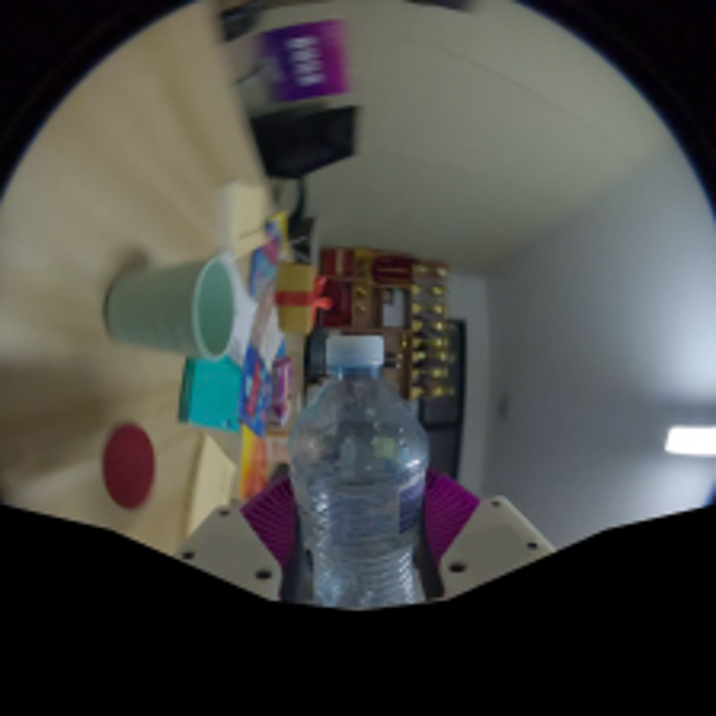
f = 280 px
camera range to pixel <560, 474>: 79.2 in
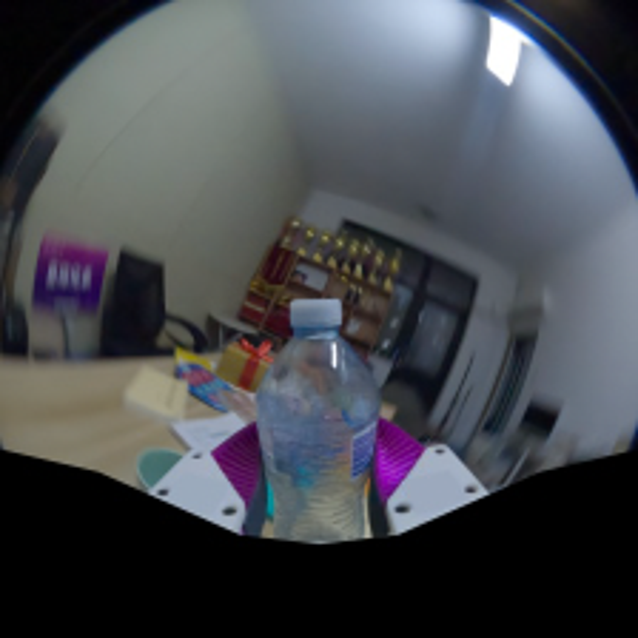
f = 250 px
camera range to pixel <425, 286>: 135.4 in
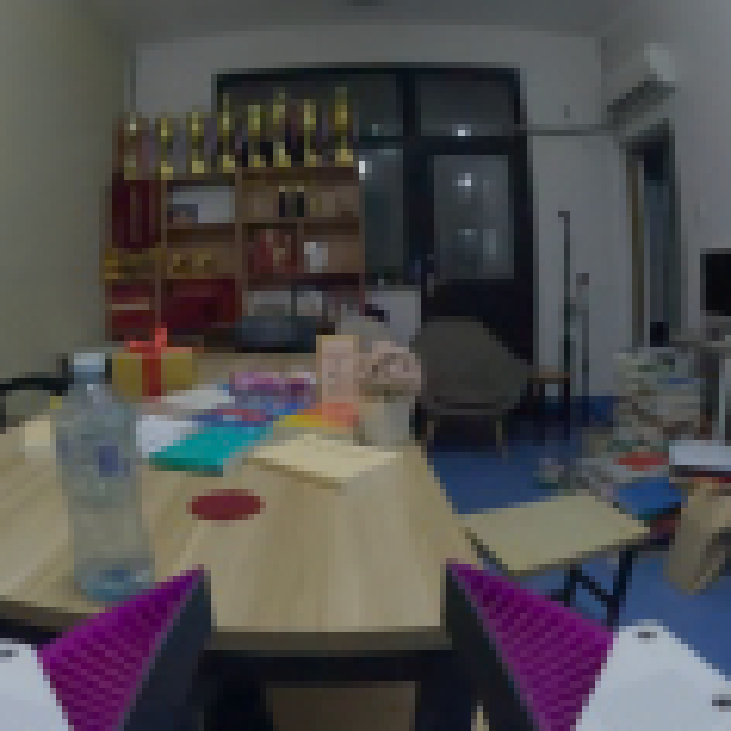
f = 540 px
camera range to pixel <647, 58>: 102.3 in
